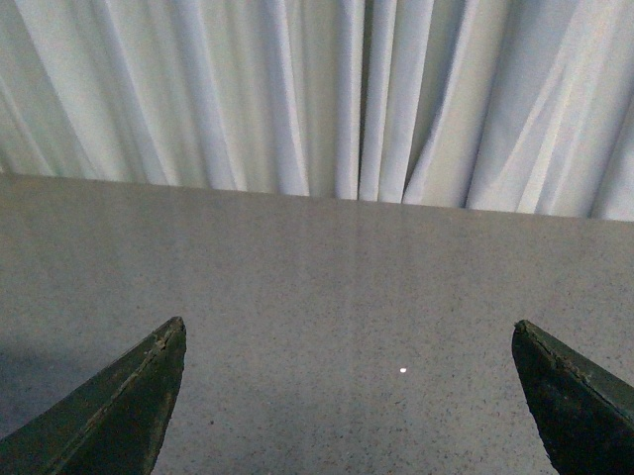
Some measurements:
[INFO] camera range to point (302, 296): 470 millimeters
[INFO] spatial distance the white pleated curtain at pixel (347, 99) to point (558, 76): 273 millimeters
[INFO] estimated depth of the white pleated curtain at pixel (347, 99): 585 millimeters
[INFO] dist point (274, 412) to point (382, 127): 426 millimeters
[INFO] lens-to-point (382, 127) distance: 588 millimeters
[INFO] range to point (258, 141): 688 millimeters
